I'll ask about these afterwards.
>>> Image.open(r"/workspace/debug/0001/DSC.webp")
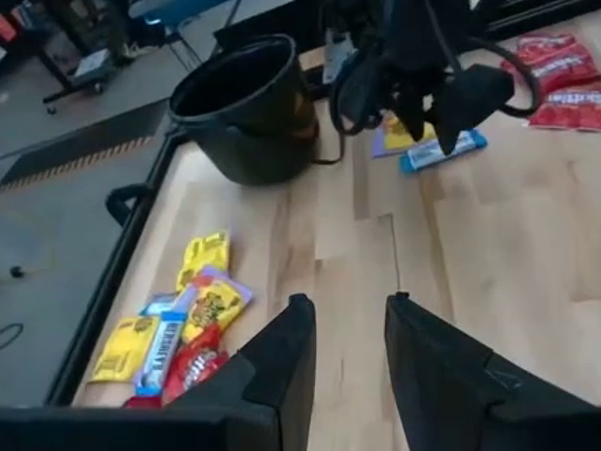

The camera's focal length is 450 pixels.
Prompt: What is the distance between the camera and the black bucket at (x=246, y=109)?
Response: 48.9 centimeters

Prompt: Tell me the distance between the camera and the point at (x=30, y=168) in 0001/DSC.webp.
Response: 338.6 centimeters

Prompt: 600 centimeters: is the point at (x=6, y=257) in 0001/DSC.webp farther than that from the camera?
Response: No

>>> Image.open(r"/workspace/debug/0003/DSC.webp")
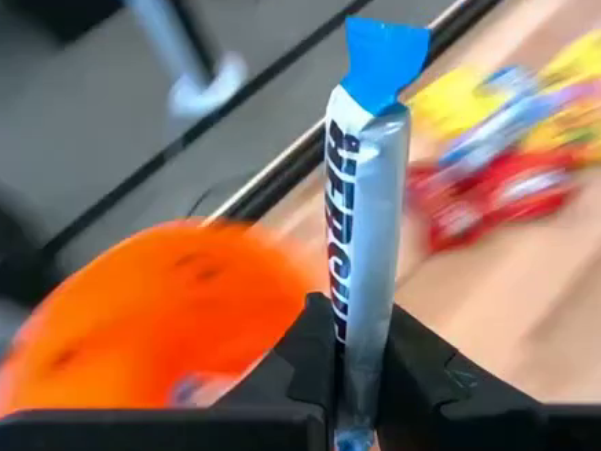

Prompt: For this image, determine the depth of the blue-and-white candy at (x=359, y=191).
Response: 7.1 centimeters

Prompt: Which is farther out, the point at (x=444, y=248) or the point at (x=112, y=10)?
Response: The point at (x=112, y=10)

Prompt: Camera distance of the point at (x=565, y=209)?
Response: 34.5 centimeters

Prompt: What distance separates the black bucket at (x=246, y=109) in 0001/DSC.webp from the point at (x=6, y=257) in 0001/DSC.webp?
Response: 270.4 centimeters

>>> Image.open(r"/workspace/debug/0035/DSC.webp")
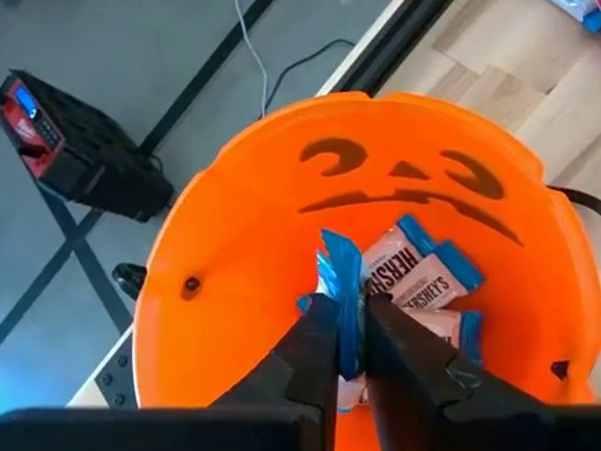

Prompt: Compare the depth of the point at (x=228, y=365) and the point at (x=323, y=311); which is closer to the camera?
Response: The point at (x=323, y=311)

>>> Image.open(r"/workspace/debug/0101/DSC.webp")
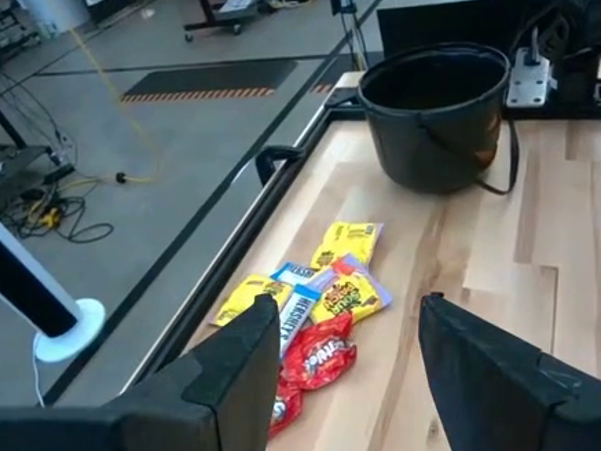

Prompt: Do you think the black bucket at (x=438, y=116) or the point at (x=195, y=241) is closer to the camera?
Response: The black bucket at (x=438, y=116)

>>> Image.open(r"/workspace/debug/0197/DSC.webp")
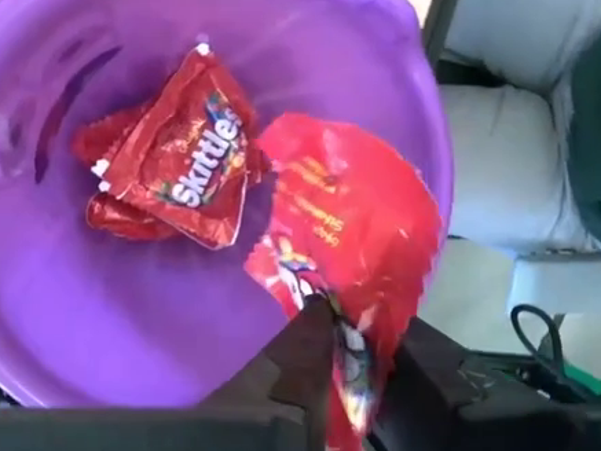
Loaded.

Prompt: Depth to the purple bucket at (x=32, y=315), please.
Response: 14.1 centimeters

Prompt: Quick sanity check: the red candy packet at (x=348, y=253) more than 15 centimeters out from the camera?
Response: No

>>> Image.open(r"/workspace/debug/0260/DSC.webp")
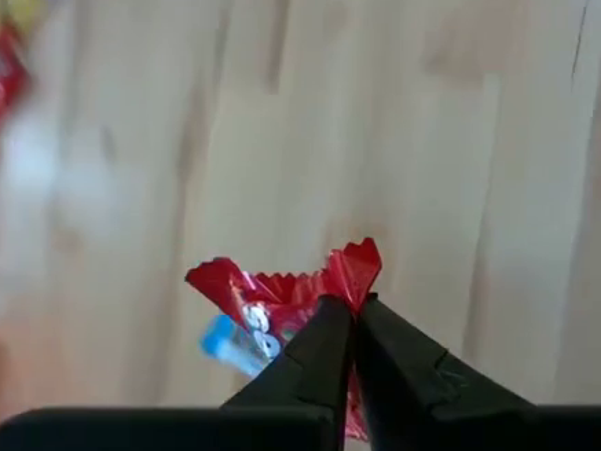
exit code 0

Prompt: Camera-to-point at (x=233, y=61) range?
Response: 29.7 centimeters

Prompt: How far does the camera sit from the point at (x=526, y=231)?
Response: 23.1 centimeters

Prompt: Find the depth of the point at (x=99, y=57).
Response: 33.5 centimeters

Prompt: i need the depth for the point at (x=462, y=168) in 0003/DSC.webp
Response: 37.2 centimeters

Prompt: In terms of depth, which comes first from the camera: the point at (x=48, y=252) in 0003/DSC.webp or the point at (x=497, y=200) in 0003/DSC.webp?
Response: The point at (x=497, y=200) in 0003/DSC.webp

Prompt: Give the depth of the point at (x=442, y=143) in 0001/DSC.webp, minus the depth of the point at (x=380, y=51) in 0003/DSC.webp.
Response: 37.7 centimeters

